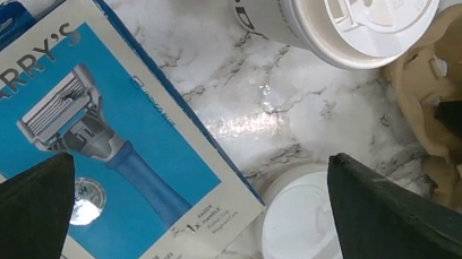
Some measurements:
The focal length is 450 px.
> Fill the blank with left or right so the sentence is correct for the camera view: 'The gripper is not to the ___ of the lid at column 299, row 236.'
Right
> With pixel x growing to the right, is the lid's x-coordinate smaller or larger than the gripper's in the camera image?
Larger
